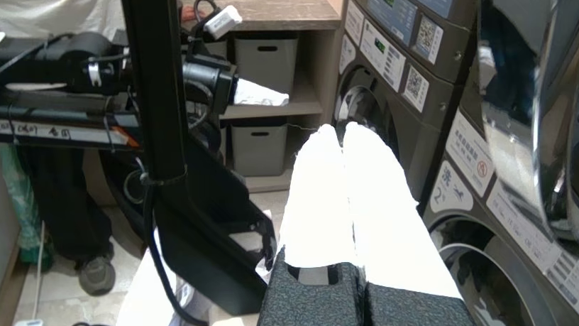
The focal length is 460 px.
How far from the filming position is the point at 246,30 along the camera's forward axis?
1.776 meters

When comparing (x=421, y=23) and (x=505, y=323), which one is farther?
(x=421, y=23)

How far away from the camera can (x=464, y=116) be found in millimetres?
968

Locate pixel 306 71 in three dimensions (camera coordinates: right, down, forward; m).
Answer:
(0.073, -0.417, 2.095)

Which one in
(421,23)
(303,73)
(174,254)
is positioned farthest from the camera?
(303,73)

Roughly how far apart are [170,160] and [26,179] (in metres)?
1.514

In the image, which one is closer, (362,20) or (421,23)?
(421,23)

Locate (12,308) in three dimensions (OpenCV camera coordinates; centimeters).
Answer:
(-90.5, 47.4, 152.4)

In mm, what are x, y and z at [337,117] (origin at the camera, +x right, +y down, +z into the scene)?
(180, -174, 1756)

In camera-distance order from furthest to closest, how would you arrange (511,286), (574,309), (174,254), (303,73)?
(303,73), (511,286), (574,309), (174,254)

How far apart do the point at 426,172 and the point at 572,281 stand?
532mm

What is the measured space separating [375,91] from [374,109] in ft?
0.191

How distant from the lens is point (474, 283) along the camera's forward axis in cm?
101.1

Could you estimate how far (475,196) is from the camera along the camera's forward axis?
0.953 meters

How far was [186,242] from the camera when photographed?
0.908 feet

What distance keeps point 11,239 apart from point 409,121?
1356 mm

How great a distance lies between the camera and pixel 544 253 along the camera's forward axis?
0.767 meters

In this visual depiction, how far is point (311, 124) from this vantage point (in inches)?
84.79

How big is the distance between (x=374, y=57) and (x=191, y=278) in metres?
1.184

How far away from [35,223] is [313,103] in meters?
1.151

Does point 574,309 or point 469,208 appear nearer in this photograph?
point 574,309

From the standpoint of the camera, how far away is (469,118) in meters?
0.950

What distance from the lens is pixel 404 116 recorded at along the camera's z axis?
1.248m
